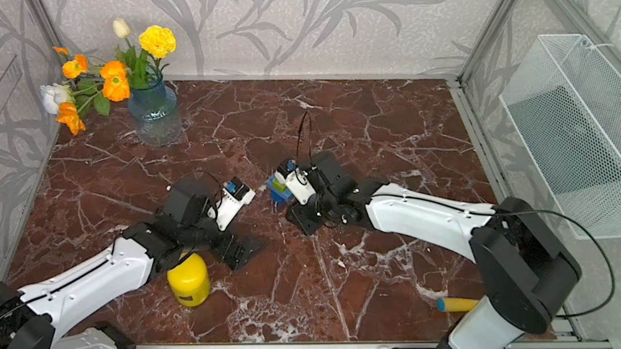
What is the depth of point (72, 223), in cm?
94.6
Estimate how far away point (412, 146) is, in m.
1.085
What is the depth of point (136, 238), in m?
0.618
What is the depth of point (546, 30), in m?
0.950
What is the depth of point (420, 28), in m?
1.156
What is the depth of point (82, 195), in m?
0.990
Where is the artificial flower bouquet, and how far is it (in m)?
(141, 65), 0.983 m
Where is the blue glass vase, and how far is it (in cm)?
(156, 116), 99.4 cm
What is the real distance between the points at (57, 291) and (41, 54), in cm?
81.2
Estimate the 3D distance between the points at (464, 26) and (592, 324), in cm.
74.1
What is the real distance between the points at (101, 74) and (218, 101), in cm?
50.4
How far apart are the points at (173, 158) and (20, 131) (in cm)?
37.8
